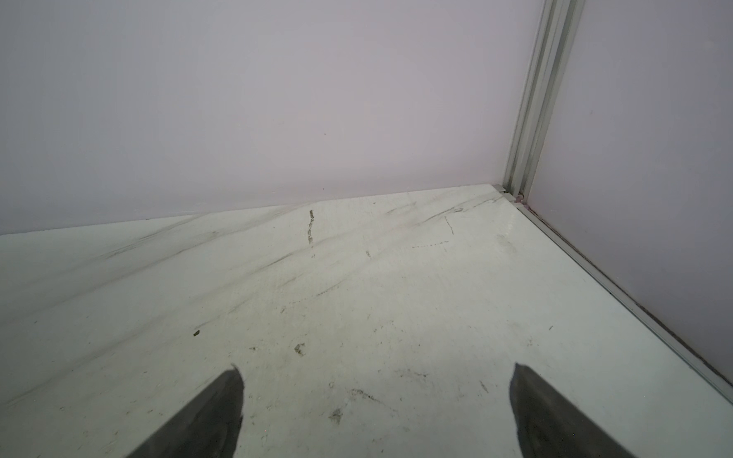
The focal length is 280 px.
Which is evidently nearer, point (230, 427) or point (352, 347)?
point (230, 427)

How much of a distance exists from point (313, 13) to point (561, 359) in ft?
1.300

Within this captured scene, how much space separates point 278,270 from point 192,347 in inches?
3.72

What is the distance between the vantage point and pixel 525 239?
321 millimetres

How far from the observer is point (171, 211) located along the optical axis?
0.408 m

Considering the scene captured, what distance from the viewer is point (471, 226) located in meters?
0.344

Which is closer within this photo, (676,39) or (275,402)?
(275,402)

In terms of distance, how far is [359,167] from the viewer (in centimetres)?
41.9

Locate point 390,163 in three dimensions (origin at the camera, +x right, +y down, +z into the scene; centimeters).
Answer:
(3.6, -9.5, 42.1)

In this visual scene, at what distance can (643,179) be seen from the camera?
282 millimetres

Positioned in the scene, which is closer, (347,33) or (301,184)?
(347,33)

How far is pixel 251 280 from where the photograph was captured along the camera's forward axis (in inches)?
11.23

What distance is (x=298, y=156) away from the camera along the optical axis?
1.296 ft

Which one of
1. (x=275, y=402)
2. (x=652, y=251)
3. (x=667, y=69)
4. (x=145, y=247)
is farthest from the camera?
(x=145, y=247)

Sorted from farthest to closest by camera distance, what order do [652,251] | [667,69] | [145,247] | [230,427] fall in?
[145,247], [652,251], [667,69], [230,427]

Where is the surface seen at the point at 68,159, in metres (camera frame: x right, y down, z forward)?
(-0.377, -0.083, 0.357)

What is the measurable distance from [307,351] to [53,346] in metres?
0.208

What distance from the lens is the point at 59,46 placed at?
29.8cm

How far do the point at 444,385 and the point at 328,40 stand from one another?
0.354 metres

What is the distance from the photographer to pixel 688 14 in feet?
0.751

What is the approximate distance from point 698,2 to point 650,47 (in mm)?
39

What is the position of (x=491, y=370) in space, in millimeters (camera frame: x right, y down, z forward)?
(92, 97, 204)

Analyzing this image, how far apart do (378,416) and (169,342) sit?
17.7 cm
